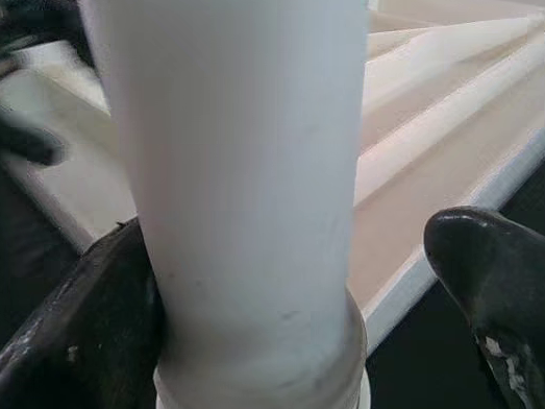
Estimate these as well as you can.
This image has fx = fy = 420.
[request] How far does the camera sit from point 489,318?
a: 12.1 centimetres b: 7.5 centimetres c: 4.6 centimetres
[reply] b
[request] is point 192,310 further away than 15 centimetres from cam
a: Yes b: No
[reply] b
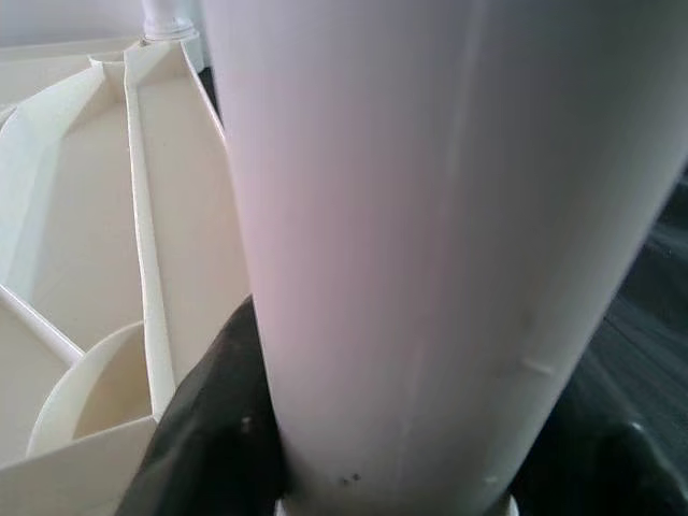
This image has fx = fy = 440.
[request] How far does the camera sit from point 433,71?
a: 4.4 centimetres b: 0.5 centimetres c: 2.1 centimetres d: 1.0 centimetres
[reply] a
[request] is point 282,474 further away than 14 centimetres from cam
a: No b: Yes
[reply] a
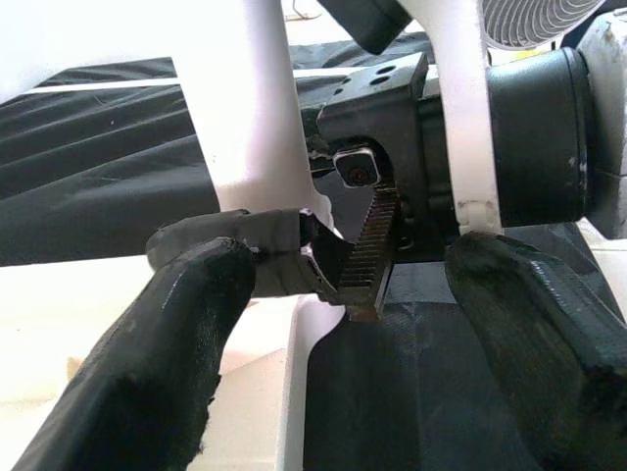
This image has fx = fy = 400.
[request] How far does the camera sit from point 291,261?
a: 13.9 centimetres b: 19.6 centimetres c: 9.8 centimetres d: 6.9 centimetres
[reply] c
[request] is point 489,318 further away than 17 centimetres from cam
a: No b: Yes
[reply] a
